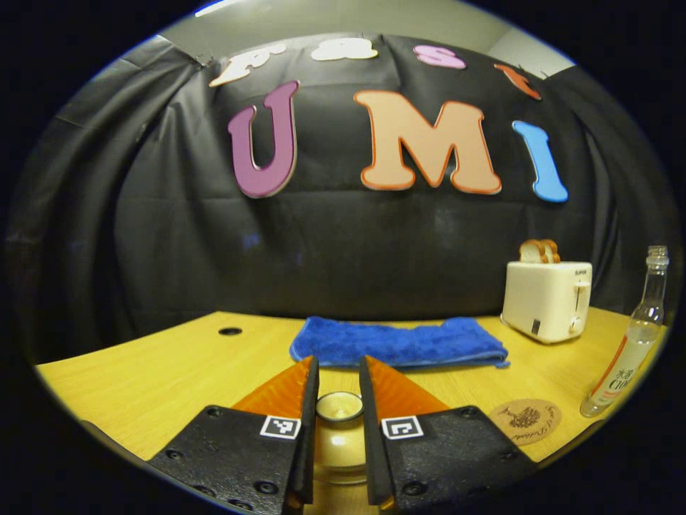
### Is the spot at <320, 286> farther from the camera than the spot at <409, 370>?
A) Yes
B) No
A

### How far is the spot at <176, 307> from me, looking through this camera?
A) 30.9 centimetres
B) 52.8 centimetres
B

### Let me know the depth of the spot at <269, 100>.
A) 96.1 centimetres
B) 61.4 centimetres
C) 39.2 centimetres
C

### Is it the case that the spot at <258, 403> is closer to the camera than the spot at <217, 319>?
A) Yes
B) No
A

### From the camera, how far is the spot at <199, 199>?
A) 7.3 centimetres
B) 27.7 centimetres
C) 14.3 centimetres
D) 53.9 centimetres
D

